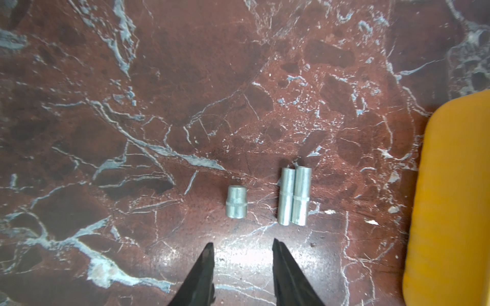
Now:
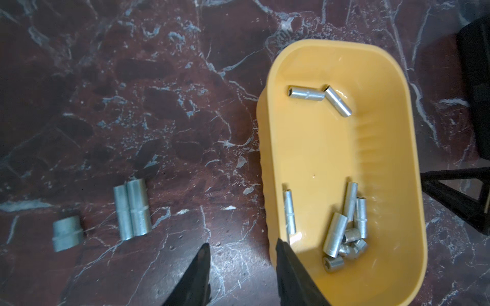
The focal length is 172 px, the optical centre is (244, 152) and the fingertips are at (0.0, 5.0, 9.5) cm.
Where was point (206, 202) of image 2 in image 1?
[352, 209]
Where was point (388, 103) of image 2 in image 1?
out of view
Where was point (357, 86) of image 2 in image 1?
out of view
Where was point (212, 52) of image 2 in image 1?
[394, 52]
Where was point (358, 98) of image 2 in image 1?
out of view
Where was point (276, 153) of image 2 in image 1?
out of view
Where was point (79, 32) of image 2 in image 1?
[283, 3]
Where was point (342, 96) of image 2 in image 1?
out of view
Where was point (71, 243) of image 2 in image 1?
[241, 214]
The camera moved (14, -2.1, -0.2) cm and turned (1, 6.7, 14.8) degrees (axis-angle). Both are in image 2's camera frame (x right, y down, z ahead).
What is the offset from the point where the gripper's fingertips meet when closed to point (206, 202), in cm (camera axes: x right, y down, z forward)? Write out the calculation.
In image 1: (352, 209)
Lens distortion: small
Without the rotation = (352, 209) rotated by (-1, -6.7, -14.8) degrees = (337, 183)
Shift in x = 337 - 206 = 131 px
Pixels from centre = 337 - 244 = 93 px
Depth = (focal length · move right - pixels from centre · move ahead) / shift = (172 · 14 - 93 · (-0.2)) / 131 = (2408 - (-18.6)) / 131 = 2426.6 / 131 = 18.5 cm
Right of the camera ≈ -4.1 cm
Down from the camera ≈ 5.0 cm
Offset = (right, down, depth) - fingertips = (-4.1, 5.0, 18.5) - (0.0, 5.0, 9.5) = (-4.1, 0.0, 9.0) cm
If I closed now, would that point be between the fingertips? no
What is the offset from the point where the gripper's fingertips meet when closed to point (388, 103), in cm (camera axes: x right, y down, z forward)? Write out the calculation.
In image 1: out of view, so can't triangulate
Estimated depth ≈ 19.0 cm
Right of the camera ≈ 16.0 cm
Down from the camera ≈ -5.1 cm
Offset = (right, down, depth) - fingertips = (16.0, -5.1, 19.0) - (0.0, 5.0, 9.5) = (16.0, -10.1, 9.5) cm
If I closed now, would that point be between the fingertips? no
